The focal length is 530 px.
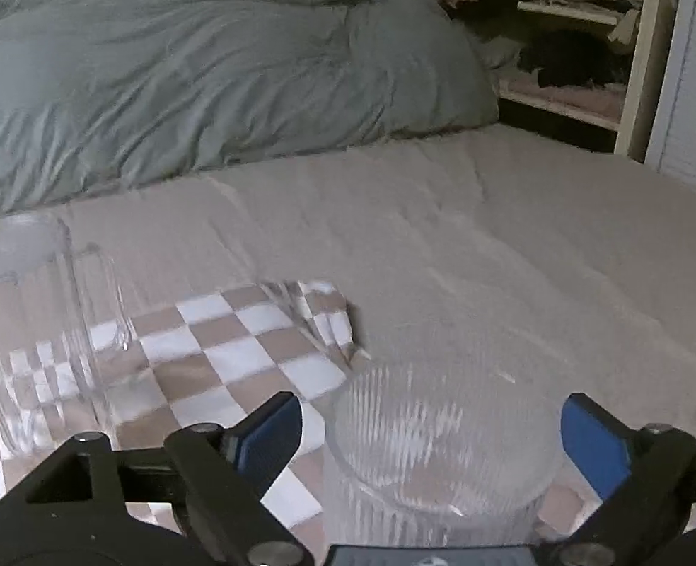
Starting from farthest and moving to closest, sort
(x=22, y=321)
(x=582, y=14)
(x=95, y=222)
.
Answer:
(x=582, y=14) > (x=95, y=222) > (x=22, y=321)

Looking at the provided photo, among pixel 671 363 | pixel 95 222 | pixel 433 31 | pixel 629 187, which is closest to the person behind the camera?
pixel 671 363

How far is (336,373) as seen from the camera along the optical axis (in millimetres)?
345

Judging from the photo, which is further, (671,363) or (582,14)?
(582,14)

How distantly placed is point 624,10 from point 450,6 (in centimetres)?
52.6

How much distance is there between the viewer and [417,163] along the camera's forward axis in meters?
1.01

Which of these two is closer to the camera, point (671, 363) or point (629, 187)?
point (671, 363)

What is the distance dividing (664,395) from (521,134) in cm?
97.8

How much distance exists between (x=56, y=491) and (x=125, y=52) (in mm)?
1025

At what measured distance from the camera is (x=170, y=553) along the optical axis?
6.2 centimetres

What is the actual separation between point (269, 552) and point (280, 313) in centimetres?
34.1

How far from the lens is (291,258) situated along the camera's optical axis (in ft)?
2.13

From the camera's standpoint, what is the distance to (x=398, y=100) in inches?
44.47

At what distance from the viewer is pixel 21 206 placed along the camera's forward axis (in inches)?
29.36

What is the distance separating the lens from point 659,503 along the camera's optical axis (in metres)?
0.07

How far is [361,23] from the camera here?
4.193 feet

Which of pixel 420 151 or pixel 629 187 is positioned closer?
pixel 629 187

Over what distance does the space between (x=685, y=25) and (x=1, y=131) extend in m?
1.38

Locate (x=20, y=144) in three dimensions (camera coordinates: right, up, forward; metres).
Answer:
(-0.546, 0.218, 0.724)

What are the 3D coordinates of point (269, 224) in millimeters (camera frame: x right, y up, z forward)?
(-111, 81, 737)

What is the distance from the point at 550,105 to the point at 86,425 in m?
1.30

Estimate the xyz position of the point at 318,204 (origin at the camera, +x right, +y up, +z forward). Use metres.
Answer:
(-0.047, 0.120, 0.813)

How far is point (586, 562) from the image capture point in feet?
0.18
